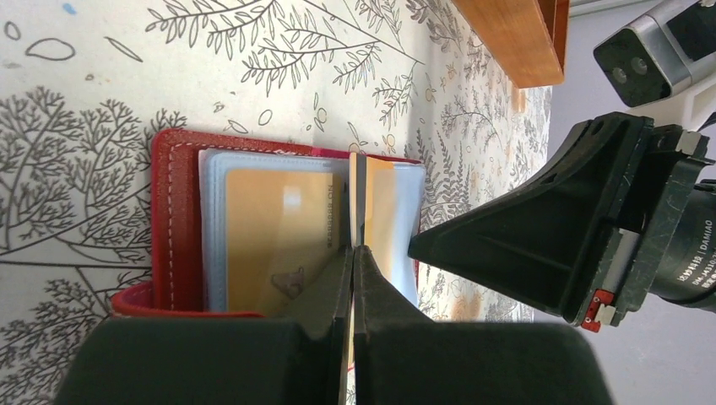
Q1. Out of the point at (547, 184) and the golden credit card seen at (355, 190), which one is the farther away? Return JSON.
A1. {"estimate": "point at (547, 184)"}

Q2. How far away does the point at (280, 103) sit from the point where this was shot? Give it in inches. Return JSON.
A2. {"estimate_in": 5.2}

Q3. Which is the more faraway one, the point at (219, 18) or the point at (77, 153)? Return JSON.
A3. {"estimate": "point at (219, 18)"}

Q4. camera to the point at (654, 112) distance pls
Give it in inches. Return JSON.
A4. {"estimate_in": 7.3}

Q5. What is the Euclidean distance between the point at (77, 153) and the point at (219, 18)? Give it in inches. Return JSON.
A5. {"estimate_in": 2.2}

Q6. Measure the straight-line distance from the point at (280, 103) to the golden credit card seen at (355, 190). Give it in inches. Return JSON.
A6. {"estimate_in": 1.8}

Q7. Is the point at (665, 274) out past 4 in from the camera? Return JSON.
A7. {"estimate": true}

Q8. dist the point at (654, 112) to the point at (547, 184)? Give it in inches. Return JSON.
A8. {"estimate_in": 2.8}

